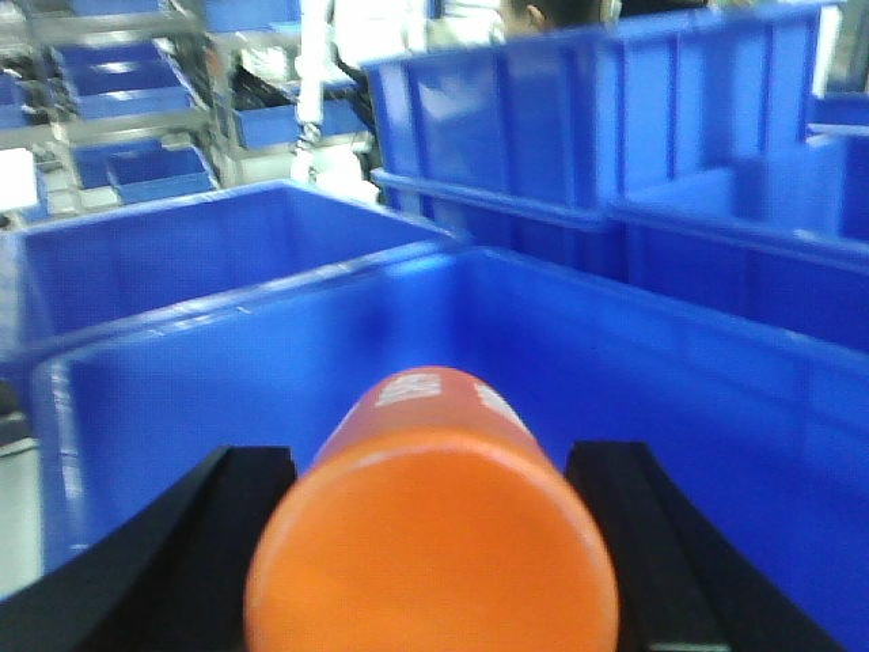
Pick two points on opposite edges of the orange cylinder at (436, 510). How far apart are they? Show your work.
True size ≈ 3.9 cm
Opposite edges: (276, 510), (585, 510)
Size in the image = 585 - 276 = 309 px
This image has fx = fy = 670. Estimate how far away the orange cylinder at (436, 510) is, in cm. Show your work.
Distance = focal length * true size / size in the image = 670 * 3.9 / 309 = 8.5 cm
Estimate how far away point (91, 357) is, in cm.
40.6
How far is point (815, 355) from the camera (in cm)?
30.9
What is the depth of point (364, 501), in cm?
8.5
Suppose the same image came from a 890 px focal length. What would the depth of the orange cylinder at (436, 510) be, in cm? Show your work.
Distance = focal length * true size / size in the image = 890 * 3.9 / 309 = 11.2 cm
